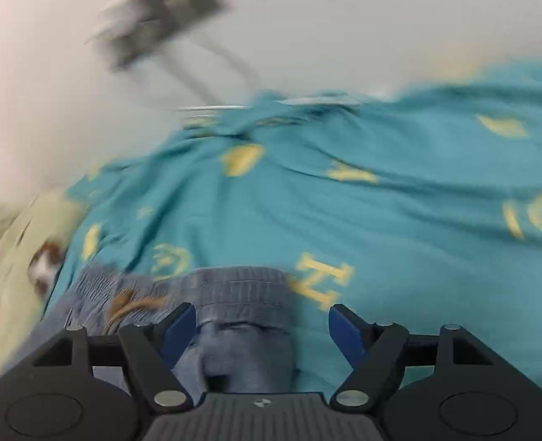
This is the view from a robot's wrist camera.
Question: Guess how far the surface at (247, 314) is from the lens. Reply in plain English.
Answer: 199 mm or so.

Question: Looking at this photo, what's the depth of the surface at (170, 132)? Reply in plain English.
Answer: The depth is 536 mm.

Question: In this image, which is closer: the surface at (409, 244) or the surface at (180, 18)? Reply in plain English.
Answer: The surface at (409, 244) is nearer.

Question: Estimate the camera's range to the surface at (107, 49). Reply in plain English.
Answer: Looks like 388 mm.

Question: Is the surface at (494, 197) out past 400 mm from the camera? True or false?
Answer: False

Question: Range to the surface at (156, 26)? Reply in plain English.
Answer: 340 mm, roughly.

